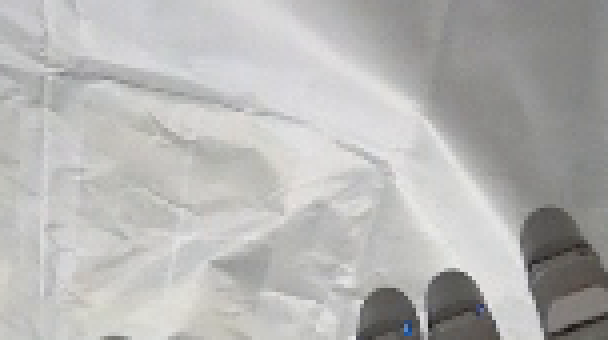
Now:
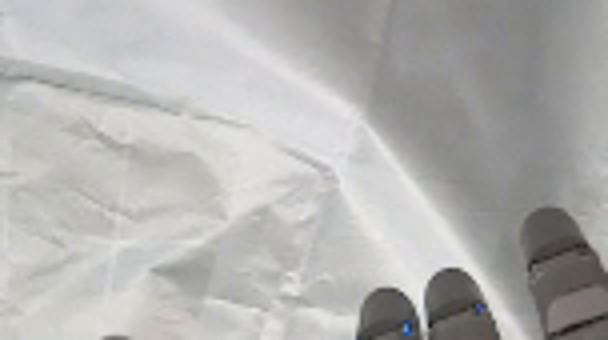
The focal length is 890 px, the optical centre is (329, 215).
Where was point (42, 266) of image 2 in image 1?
[106, 258]
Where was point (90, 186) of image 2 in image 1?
[155, 180]
